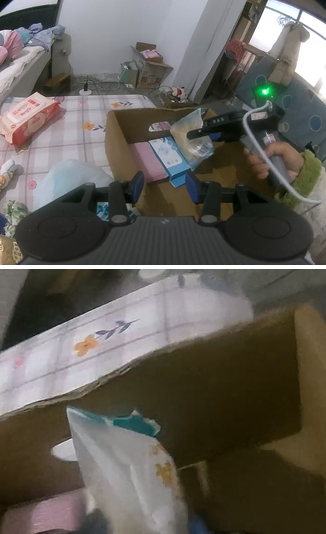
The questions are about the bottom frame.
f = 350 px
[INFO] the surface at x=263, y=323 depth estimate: 16.5 centimetres
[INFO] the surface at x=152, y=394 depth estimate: 19.2 centimetres
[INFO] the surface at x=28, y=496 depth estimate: 26.3 centimetres
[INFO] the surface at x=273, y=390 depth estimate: 19.4 centimetres
